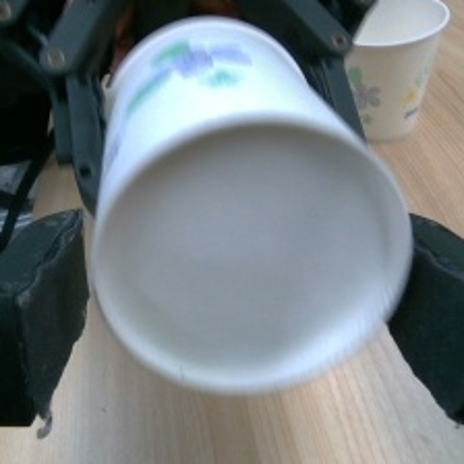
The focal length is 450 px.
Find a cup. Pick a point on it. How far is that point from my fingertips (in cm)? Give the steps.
Where the fingertips would meet: at (227, 241), depth ≈ 11.2 cm
Cup: at (204, 220), depth ≈ 8.0 cm
Forward = object depth − fingertip depth = 8.0 − 11.2 = -3.2 cm
Right of the fingertips ≈ -0.7 cm
Down from the fingertips ≈ -0.6 cm
Straight-line distance = √(forward² + right² + down²) = √((-3.2)² + (-0.7)² + (-0.6)²) = 3.3 cm
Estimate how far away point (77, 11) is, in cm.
13.8
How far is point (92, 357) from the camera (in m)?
0.256
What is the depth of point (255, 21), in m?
0.153
